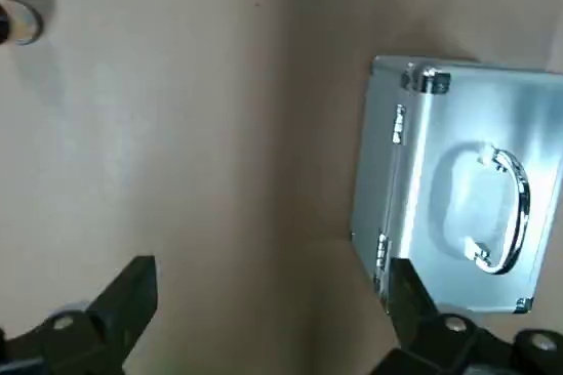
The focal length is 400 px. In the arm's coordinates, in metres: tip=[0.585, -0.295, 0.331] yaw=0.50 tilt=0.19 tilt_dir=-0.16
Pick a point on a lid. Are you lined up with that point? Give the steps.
Lid: pixel (489, 181)
Going straight down, the gripper lands at: (251, 111)
Gap right in the image ≈ 0.212 m
Gap up in the image ≈ -0.045 m
Image right, in the arm's axes = (cos(yaw), sin(yaw)) = (cos(0.50), sin(0.50)) = (0.878, 0.479)
Image up, in the arm's axes = (-sin(yaw), cos(yaw)) = (-0.479, 0.878)
Move = gap right × image right + gap up × image up = 0.212 × (0.878, 0.479) + (-0.045) × (-0.479, 0.878) = (0.208, 0.062) m
Goal = tip + move = (0.585, -0.295) + (0.208, 0.062) = (0.793, -0.233) m
Length of the move = √(0.208² + 0.062²) = 0.217 m
Lined up (within 0.02 m)? 0.217 ≥ 0.02, so no
